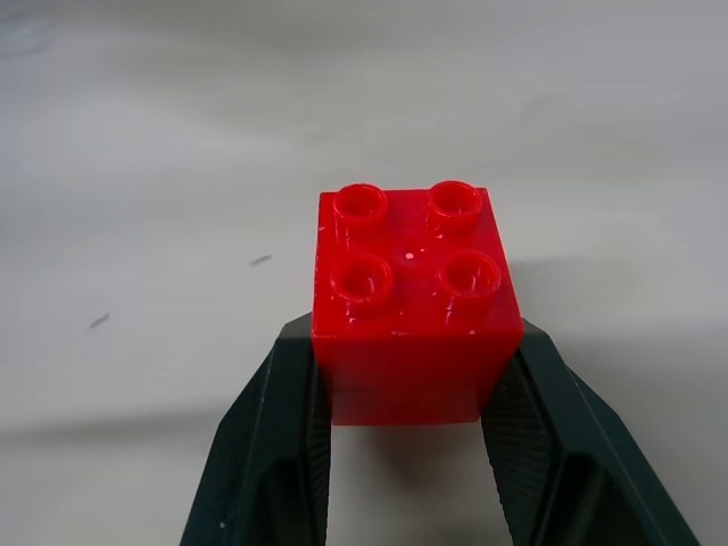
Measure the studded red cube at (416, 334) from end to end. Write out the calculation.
Real span ≈ 4.3 cm
Edge pixels: (411, 190), (420, 423)
Span in pixels = √((420 - 411)² + (423 - 190)²) = 233 px
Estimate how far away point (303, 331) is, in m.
0.077
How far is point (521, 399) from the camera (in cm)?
6.6
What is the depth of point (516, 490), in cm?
7.0
